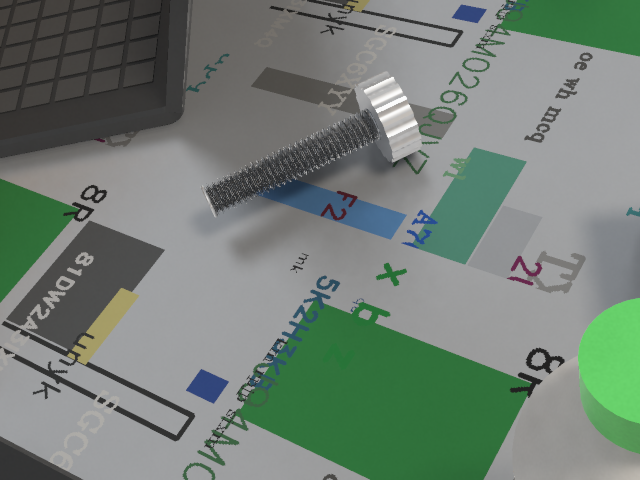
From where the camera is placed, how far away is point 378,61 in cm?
49.1

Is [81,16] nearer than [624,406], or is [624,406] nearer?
[624,406]

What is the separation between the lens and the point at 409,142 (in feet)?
1.397

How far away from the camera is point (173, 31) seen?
0.451 m

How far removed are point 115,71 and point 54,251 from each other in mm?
109

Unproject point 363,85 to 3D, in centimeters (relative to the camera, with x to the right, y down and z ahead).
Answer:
(1.9, -6.7, 42.9)

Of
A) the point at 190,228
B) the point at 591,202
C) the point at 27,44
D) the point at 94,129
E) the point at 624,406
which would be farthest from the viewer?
the point at 27,44

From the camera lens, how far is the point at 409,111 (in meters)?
0.419

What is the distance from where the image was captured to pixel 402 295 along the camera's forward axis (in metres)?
0.400

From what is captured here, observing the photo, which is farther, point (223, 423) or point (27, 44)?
point (27, 44)

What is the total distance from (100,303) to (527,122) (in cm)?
20.7

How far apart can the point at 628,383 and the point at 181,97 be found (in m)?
0.330

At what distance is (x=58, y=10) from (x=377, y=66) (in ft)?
0.650

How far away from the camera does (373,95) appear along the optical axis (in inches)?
16.57

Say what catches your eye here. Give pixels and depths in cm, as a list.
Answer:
- bolt (372,124): 43.1 cm

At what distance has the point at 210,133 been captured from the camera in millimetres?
487

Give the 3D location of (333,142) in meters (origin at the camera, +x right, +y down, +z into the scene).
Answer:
(0.006, -0.043, 0.430)

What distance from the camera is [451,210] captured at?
0.421 metres
